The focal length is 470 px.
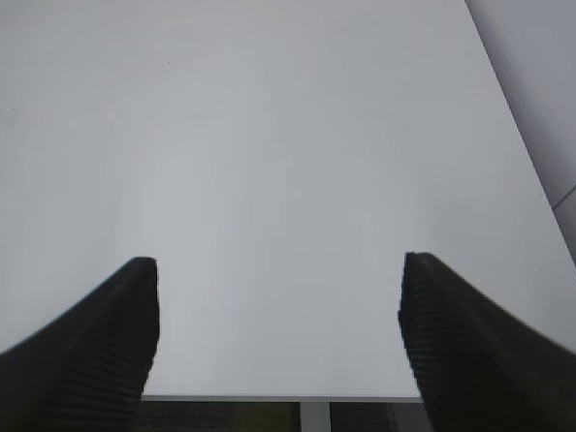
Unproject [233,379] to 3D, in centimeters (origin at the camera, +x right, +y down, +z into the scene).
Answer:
(-3.7, 11.0, 33.0)

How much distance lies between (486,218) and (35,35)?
1.575 feet

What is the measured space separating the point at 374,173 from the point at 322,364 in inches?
7.22

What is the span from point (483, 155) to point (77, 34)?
43.5cm

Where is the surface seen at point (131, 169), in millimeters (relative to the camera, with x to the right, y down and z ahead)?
(-136, -41, 412)

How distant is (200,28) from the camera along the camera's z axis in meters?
0.524

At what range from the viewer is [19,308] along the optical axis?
1.108 feet

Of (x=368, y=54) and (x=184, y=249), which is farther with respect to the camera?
(x=368, y=54)

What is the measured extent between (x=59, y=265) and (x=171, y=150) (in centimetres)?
13.5

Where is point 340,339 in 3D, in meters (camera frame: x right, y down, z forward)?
(0.039, 0.090, 0.354)

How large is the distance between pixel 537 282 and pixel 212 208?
10.84 inches

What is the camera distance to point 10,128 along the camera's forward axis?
0.419 meters

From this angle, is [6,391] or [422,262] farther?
[422,262]

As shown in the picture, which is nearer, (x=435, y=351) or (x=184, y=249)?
(x=435, y=351)

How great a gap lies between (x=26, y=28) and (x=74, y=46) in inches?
2.23

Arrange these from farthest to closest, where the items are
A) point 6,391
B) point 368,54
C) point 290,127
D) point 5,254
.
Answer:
point 368,54
point 290,127
point 5,254
point 6,391

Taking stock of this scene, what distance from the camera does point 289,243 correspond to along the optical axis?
391 mm

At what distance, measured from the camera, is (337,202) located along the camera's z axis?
41.8 centimetres

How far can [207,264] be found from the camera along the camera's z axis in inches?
14.65

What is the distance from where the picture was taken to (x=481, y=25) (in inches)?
23.79

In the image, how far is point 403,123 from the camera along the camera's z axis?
1.576ft

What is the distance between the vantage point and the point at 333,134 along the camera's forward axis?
46.2 centimetres

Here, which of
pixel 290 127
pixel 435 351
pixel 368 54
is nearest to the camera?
pixel 435 351
